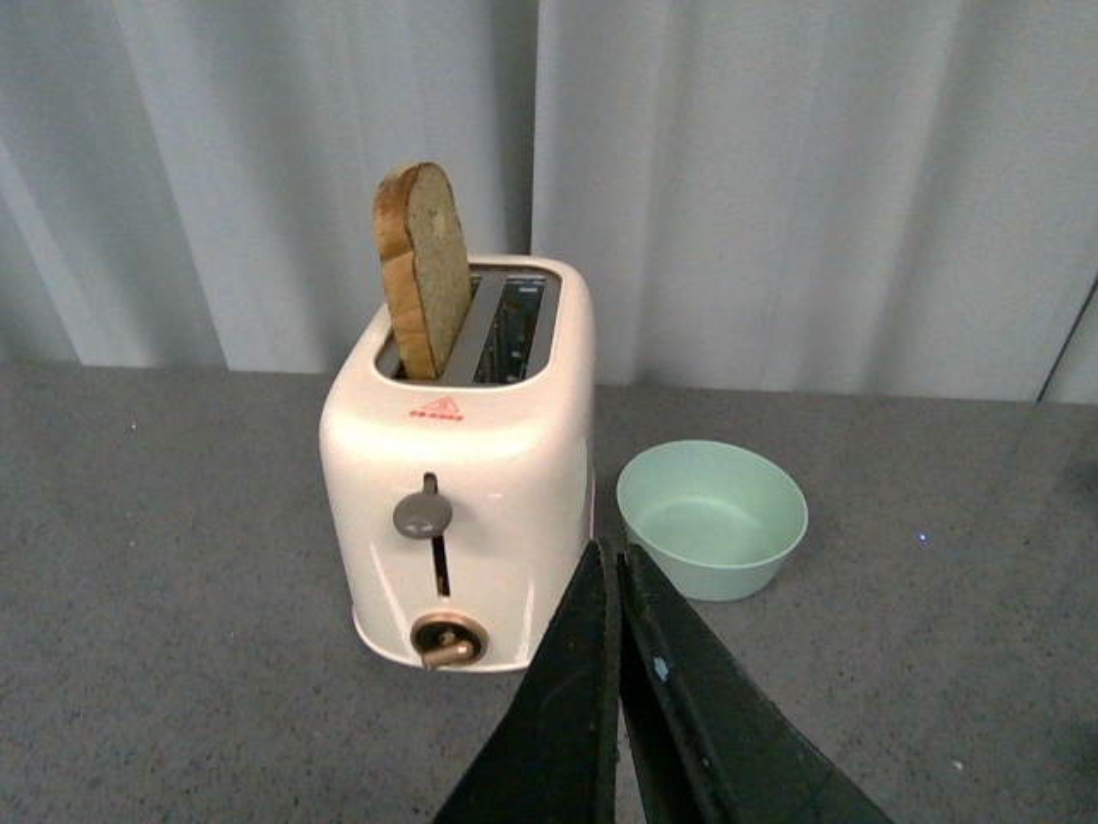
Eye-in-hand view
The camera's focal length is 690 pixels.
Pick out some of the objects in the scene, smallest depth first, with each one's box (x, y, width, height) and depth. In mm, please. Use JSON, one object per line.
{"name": "white toaster", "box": [319, 256, 275, 415], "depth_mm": 290}
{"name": "bread slice", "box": [374, 163, 98, 218], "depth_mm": 330}
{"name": "light green bowl", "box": [618, 441, 190, 160], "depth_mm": 481}

